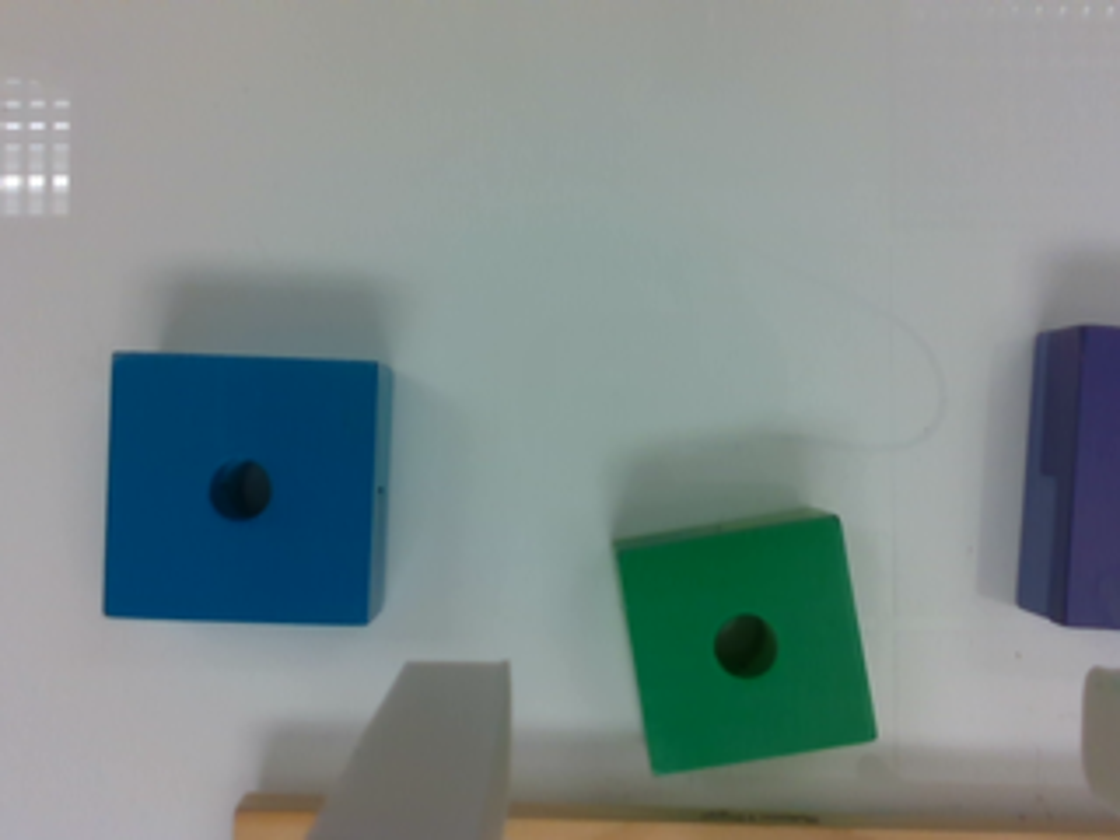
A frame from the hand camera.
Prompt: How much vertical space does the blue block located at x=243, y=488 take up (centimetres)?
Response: 2.9cm

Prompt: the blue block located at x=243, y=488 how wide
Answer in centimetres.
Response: 6.9cm

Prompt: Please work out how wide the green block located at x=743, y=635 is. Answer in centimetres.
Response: 5.8cm

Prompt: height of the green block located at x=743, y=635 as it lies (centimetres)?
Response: 3.0cm

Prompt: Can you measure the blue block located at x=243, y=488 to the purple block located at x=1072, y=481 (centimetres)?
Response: 22.3cm

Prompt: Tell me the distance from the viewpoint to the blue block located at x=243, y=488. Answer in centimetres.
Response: 29.9cm

